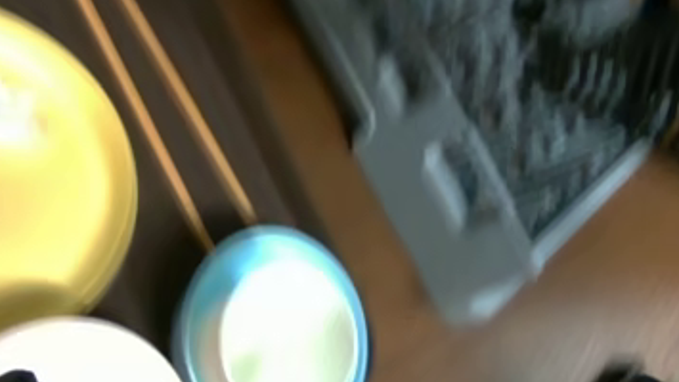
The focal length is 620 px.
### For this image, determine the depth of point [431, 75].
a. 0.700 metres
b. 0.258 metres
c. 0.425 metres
c

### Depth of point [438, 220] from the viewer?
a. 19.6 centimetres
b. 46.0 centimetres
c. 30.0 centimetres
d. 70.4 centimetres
b

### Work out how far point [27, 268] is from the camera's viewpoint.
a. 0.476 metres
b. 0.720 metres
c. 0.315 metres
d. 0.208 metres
c

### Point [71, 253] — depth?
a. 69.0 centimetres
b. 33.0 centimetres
b

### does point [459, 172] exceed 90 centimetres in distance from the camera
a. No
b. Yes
a

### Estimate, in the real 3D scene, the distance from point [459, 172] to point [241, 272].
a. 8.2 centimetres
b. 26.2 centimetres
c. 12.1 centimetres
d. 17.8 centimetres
d

